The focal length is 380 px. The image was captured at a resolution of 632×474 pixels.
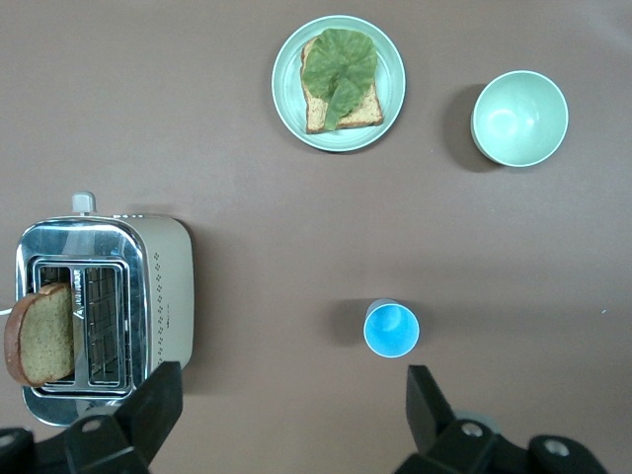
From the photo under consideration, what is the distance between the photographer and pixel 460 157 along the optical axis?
0.60 meters

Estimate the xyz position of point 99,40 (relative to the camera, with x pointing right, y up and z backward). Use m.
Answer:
(-0.342, 0.312, -0.590)

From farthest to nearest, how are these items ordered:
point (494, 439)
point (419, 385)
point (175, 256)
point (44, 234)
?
point (175, 256), point (44, 234), point (419, 385), point (494, 439)

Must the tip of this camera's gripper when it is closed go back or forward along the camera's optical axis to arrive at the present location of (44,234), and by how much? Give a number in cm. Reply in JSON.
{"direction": "forward", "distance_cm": 27.2}

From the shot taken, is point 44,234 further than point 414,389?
Yes

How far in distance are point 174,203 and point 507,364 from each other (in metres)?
0.60

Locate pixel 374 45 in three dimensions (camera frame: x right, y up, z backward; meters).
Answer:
(0.084, 0.295, -0.576)

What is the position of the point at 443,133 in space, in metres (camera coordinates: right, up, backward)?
(0.196, 0.169, -0.598)

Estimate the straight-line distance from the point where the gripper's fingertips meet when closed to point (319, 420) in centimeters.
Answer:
52.5

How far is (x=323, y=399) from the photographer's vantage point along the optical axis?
2.069 feet

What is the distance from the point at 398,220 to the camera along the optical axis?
1.997 feet

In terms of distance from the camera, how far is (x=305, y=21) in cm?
58.8

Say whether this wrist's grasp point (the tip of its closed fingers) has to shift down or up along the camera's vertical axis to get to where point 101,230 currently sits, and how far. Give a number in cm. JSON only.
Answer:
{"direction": "up", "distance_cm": 7.4}

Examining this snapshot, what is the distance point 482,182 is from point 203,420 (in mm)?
598

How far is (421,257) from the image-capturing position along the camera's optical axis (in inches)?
24.11

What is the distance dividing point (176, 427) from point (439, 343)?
0.46m

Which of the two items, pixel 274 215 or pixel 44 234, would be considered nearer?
pixel 44 234

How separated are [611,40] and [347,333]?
2.010 feet

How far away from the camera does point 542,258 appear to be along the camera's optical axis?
0.61m

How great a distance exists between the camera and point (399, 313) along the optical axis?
1.982 feet

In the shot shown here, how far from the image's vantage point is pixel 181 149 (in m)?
0.60

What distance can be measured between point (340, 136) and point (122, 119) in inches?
13.51

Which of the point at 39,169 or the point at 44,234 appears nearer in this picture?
the point at 44,234

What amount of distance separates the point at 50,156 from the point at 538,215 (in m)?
0.78

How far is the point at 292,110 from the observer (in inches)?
23.11

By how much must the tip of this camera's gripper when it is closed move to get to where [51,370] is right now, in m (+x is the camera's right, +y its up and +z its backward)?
(-0.295, -0.086, -0.269)

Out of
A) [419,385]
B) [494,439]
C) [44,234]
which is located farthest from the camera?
[44,234]
